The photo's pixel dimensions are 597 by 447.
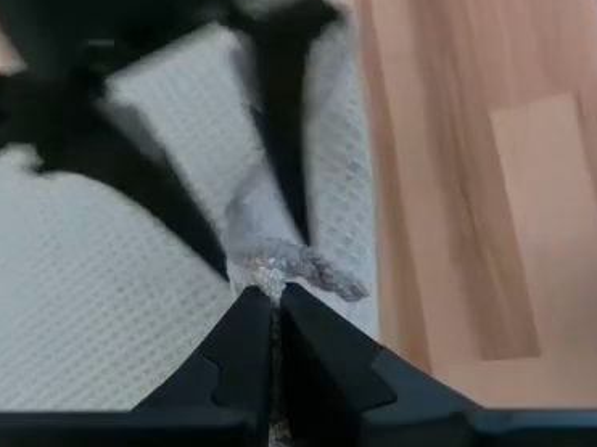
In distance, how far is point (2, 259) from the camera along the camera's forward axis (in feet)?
1.010

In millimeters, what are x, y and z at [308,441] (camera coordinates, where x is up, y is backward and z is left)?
(-34, -82, -1)

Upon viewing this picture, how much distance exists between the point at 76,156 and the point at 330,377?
10.1cm

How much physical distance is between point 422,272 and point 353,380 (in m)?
0.188

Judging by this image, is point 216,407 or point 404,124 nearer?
point 216,407

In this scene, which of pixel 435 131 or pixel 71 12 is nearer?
pixel 71 12

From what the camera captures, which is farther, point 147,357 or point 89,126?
point 147,357

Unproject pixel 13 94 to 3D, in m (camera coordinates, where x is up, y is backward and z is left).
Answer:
(0.036, -0.134, 0.079)

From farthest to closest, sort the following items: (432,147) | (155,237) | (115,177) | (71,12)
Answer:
1. (155,237)
2. (432,147)
3. (115,177)
4. (71,12)

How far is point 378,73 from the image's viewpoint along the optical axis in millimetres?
273

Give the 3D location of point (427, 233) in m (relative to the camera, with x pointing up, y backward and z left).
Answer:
(-0.005, -0.252, -0.058)

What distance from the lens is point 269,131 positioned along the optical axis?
0.158 metres

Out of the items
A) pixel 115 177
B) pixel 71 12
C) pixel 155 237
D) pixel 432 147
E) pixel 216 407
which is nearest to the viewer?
pixel 216 407

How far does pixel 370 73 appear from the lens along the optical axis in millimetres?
274

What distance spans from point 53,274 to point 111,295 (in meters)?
0.044

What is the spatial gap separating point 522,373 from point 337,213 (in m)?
0.103

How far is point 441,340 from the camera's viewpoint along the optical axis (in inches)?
9.50

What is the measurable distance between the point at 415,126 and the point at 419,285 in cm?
7.7

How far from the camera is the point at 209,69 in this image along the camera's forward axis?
0.297m

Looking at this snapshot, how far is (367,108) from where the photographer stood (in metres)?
0.270

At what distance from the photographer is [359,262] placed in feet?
0.814

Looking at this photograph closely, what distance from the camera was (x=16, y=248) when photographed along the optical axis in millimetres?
307

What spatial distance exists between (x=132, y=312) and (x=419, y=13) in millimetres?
218
